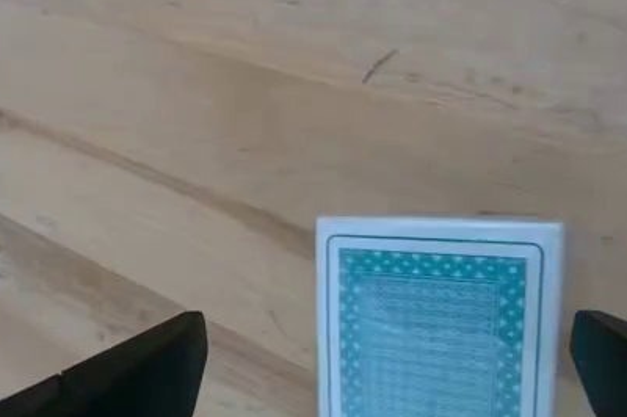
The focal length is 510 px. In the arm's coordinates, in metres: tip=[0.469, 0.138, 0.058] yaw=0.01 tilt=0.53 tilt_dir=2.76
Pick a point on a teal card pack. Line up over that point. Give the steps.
Teal card pack: pixel (439, 287)
Where the gripper would land: (430, 298)
Error right in the picture ≈ 0.002 m
Error up in the picture ≈ 0.004 m
Picture right, in the arm's axes = (cos(yaw), sin(yaw)) = (cos(0.01), sin(0.01)) = (1.000, 0.010)
Picture up, in the arm's axes = (-sin(yaw), cos(yaw)) = (-0.010, 1.000)
Move = error right × picture right + error up × picture up = 0.002 × (1.000, 0.010) + 0.004 × (-0.010, 1.000) = (0.002, 0.004) m
Goal = tip + move = (0.469, 0.138) + (0.002, 0.004) = (0.471, 0.142) m
Length of the move = √(0.002² + 0.004²) = 0.004 m
Already lined up (within 0.02 m)? 0.004 < 0.02, so yes
